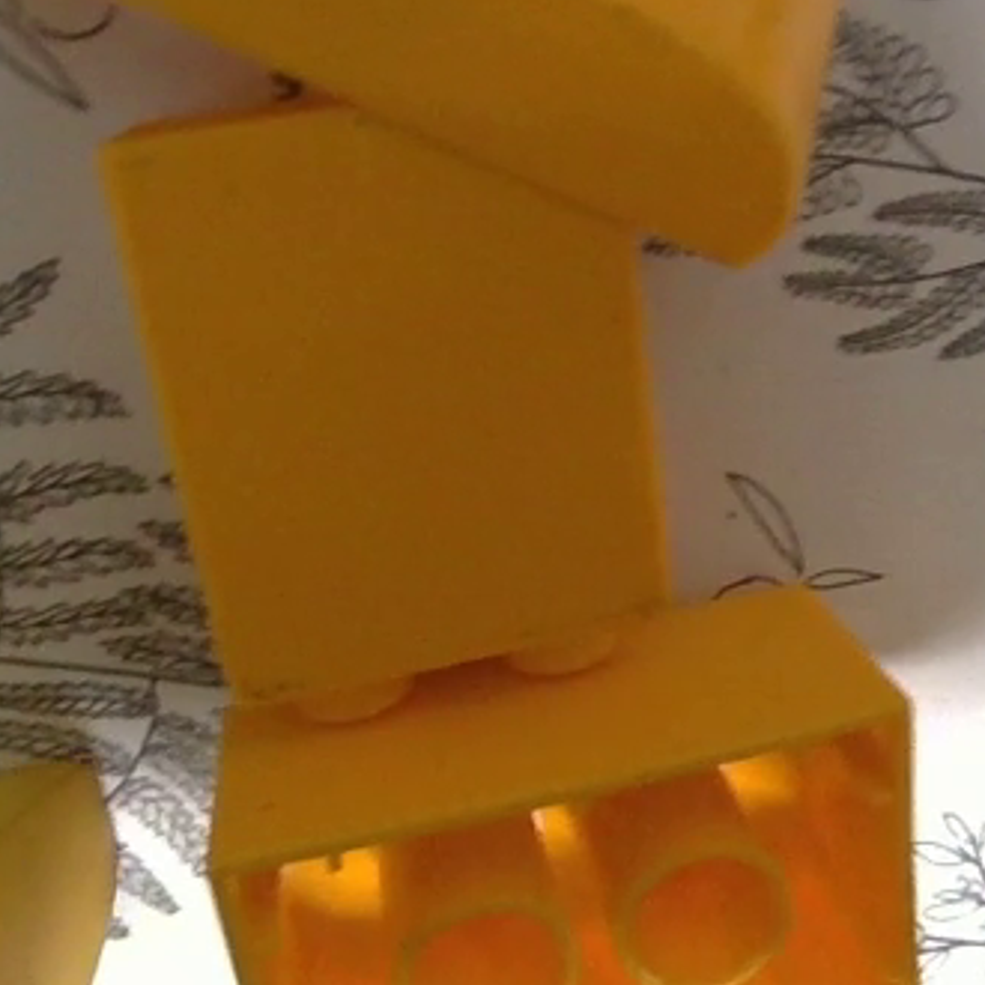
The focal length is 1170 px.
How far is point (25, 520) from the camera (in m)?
0.09
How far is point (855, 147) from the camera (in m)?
0.09
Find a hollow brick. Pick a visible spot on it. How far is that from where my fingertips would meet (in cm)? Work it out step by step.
Where the fingertips would meet: pixel (578, 809), depth ~ 9.4 cm
Hollow brick: pixel (562, 861), depth ~ 8.6 cm
Ahead = object depth - fingertip depth = 8.6 - 9.4 = -0.8 cm
Right of the fingertips ~ -0.1 cm
Down from the fingertips ~ 0.1 cm
Distance = sqrt(ahead**2 + right**2 + down**2) = sqrt((-0.8)**2 + (-0.1)**2 + 0.1**2) = 0.8 cm
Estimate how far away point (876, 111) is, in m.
0.09
